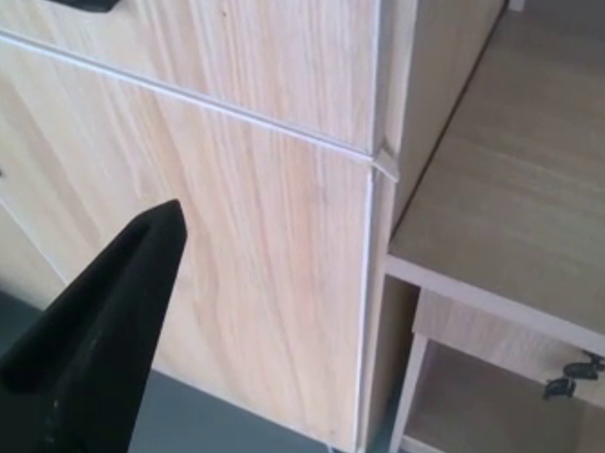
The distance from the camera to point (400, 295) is 54.3 cm.
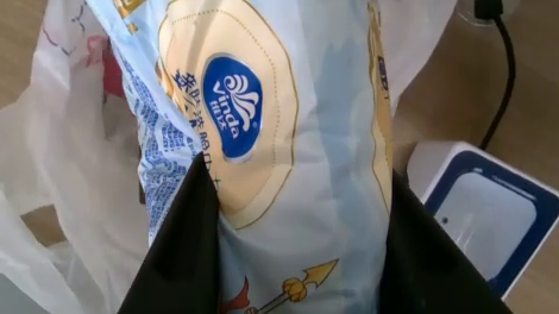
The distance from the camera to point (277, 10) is 7.4 cm.
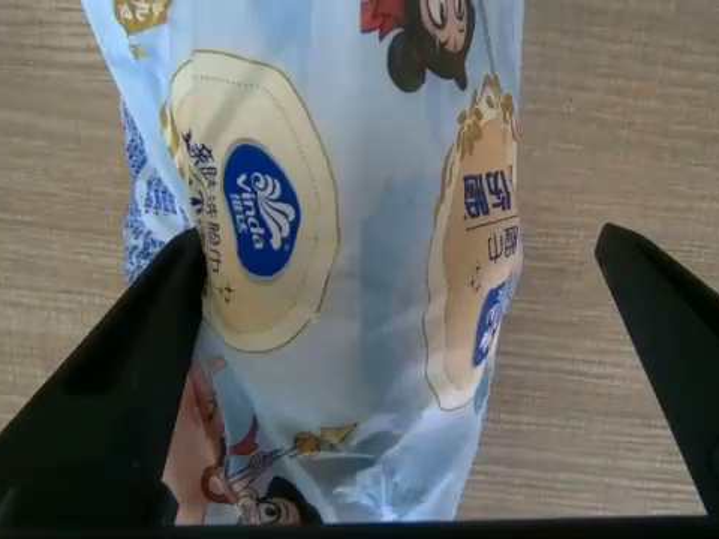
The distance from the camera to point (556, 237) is 17.7 cm.
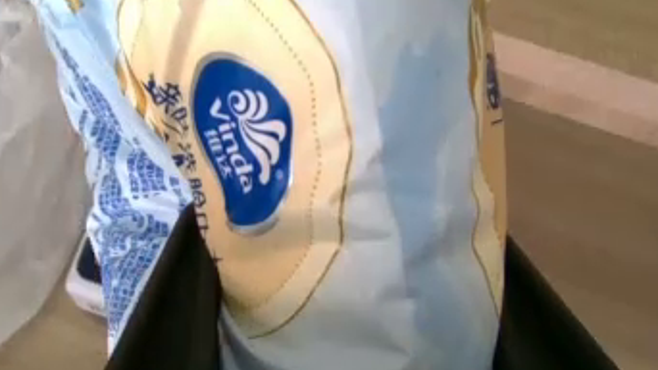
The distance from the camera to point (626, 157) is 57.7 cm.
